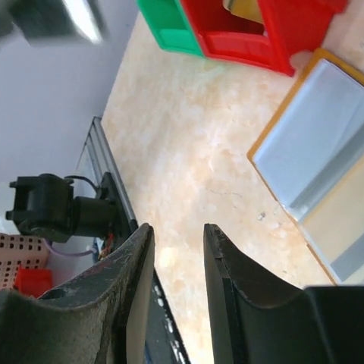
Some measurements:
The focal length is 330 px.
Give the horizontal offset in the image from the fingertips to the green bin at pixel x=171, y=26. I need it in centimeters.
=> left: 1.7 cm
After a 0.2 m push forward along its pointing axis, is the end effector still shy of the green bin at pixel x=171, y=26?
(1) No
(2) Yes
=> (2) Yes
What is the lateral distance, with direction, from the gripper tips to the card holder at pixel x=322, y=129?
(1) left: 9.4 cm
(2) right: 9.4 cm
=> (2) right: 9.4 cm
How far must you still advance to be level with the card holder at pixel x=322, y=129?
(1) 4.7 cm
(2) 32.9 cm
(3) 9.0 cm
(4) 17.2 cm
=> (3) 9.0 cm
